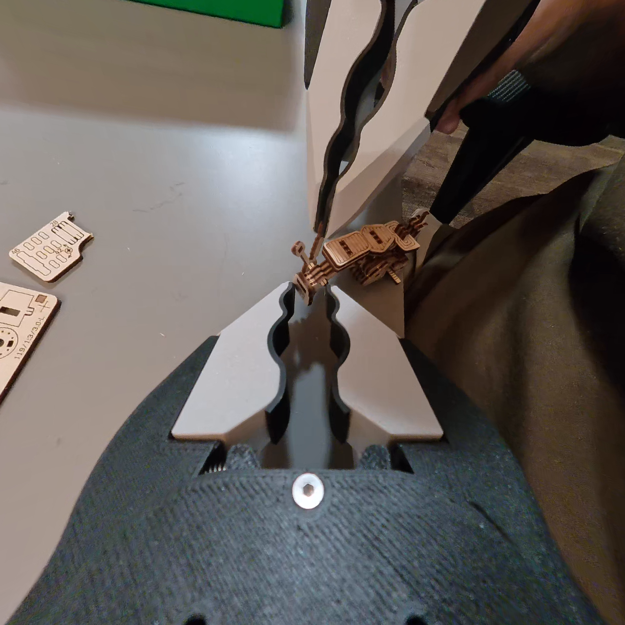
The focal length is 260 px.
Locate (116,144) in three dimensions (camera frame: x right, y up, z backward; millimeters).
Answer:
(-134, 115, -179)

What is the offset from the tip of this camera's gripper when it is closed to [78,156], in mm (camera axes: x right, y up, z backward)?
(-153, 88, -19)

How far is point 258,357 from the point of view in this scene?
0.086 metres

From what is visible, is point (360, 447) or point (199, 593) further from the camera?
point (360, 447)

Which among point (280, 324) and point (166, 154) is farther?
point (166, 154)

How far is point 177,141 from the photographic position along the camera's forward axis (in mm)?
189

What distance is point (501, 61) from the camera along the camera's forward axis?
0.414 ft

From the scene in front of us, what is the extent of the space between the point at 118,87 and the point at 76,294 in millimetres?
165

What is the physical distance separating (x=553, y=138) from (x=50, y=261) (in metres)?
0.404

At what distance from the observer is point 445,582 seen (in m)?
0.040

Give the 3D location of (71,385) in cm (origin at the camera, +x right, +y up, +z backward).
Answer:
(-12.1, -3.7, -13.2)

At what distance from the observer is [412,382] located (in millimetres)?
78

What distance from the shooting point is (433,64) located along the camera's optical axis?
0.099 metres

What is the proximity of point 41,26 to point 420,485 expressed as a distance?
37.1 centimetres

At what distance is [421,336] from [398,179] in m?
0.131

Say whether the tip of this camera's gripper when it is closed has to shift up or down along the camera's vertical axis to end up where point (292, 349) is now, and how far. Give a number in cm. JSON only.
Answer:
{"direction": "down", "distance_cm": 3.7}

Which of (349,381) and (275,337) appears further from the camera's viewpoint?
(275,337)

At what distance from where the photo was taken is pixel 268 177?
0.633 feet

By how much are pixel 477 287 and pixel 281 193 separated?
15.4 cm

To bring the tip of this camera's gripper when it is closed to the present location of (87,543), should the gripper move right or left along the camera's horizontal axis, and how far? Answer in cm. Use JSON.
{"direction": "left", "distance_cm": 4.0}

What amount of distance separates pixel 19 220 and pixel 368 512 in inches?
8.94

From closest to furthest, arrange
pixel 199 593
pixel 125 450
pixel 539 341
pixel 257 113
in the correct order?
pixel 199 593, pixel 125 450, pixel 539 341, pixel 257 113

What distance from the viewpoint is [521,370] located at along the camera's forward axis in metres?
0.140

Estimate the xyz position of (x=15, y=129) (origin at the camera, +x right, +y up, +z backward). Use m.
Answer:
(-0.192, 0.118, -0.170)

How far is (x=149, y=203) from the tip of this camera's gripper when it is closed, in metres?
0.121

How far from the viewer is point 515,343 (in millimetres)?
148

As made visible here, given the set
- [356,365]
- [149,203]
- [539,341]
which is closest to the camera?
[356,365]
